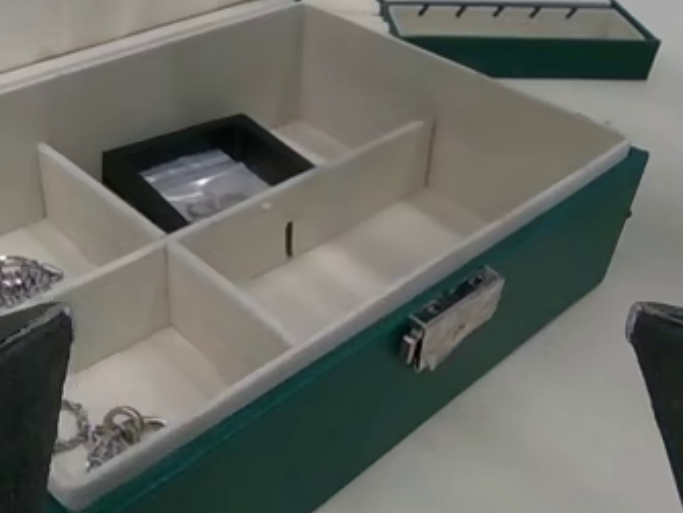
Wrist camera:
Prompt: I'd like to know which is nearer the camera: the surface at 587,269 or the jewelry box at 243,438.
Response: The jewelry box at 243,438.

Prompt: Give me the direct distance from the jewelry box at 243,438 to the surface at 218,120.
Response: Roughly 198 millimetres.

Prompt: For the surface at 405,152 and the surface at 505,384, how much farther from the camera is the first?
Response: Roughly 52 millimetres.

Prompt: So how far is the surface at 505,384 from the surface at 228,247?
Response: Roughly 102 millimetres.

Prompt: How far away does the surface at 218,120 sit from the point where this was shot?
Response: Roughly 338 millimetres.

